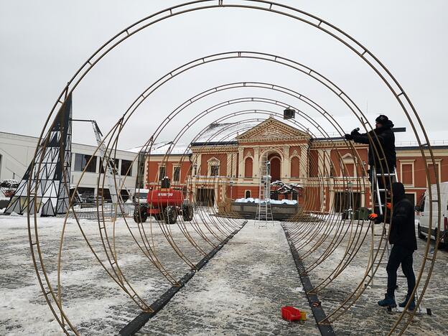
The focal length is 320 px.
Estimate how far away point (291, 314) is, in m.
4.359
